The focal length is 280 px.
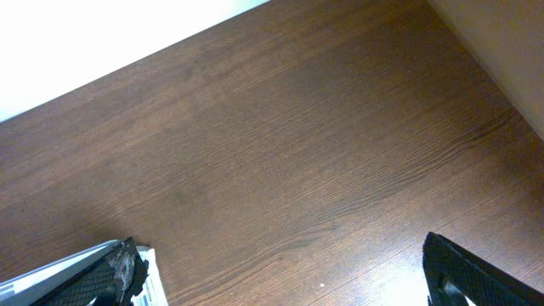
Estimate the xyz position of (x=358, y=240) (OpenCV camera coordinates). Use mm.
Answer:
(134, 135, 416)

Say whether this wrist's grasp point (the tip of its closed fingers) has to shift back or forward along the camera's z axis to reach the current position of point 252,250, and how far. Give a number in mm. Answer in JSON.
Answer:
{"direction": "forward", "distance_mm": 320}

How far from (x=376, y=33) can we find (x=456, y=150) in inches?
9.92

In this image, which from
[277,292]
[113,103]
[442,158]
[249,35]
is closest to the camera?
[277,292]

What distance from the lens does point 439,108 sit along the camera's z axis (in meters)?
0.471

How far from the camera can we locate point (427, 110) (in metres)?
0.471

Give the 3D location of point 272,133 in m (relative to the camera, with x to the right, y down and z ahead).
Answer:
(0.005, -0.032, 0.464)

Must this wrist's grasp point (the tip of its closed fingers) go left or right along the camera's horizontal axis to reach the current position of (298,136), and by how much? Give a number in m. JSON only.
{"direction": "right", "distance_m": 0.049}

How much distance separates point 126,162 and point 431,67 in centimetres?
55.6

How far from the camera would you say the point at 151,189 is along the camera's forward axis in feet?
1.447

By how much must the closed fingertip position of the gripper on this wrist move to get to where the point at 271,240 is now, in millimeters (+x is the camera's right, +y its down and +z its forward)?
(3, 100, 323)

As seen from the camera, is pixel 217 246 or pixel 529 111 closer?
pixel 217 246

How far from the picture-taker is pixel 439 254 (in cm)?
8.1

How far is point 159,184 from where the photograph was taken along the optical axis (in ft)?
1.453

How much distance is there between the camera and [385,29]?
0.516 m

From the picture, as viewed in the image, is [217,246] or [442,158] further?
[442,158]

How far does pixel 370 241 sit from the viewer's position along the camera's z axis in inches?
16.34

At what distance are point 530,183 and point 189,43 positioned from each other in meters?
0.625

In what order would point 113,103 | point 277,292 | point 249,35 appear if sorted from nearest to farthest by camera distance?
point 277,292, point 113,103, point 249,35

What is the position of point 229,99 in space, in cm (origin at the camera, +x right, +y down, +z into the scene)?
(-7.0, -9.1, 48.1)

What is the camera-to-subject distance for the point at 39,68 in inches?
16.95

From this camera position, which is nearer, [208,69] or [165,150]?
[165,150]

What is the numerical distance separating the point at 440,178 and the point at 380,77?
19.7cm

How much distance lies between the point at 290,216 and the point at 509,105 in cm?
42.4

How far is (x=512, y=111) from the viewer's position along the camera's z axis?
46.8cm

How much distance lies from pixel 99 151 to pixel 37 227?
144mm

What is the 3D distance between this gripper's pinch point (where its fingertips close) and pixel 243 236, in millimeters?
341
